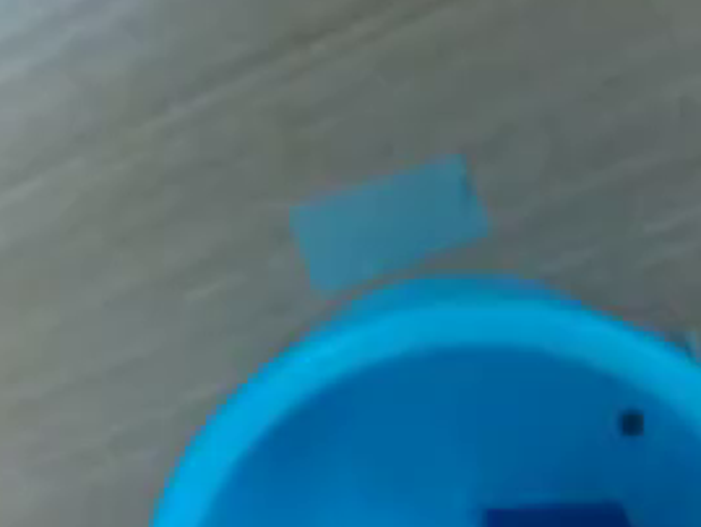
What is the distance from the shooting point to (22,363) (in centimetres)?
29.5

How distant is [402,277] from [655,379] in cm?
8.1

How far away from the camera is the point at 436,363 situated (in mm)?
287

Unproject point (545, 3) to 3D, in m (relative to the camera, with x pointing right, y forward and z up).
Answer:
(0.034, 0.283, 0.046)

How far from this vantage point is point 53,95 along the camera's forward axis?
0.942 ft

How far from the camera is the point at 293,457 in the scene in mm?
288

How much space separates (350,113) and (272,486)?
69 mm

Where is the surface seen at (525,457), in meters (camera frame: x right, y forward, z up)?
(0.032, 0.291, -0.036)

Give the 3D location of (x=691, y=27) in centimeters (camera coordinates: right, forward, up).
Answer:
(6.0, 28.3, 4.1)

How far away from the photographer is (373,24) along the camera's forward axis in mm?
284

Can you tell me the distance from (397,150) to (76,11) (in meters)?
0.062

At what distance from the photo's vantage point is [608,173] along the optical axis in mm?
287

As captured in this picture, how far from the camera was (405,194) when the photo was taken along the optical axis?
0.947 ft

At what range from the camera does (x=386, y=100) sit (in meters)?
0.286

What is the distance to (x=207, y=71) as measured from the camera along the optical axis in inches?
11.25

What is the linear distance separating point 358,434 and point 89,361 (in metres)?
0.052

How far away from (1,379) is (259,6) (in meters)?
0.084

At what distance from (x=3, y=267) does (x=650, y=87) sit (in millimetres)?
121
